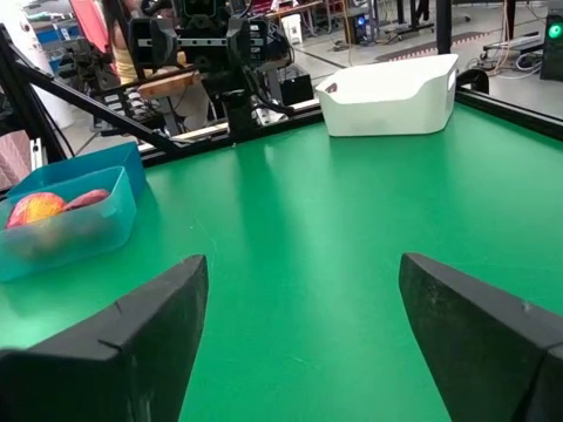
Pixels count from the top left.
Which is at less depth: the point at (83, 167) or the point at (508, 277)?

the point at (508, 277)

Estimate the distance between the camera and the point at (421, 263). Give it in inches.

3.8 in

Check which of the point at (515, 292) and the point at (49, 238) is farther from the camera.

the point at (49, 238)

